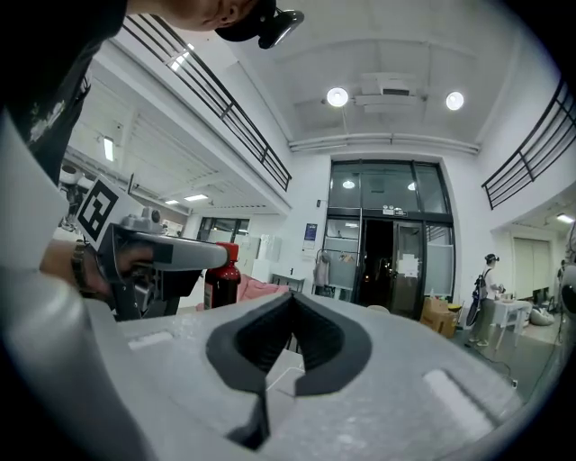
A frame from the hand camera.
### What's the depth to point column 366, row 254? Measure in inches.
124.4 in

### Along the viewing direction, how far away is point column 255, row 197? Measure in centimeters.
303.3 cm

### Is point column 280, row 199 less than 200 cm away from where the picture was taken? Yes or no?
no

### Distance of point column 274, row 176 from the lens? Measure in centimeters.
356.8 cm

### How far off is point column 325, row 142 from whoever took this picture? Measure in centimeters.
382.8 cm

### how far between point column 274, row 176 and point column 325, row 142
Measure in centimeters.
199.0 cm

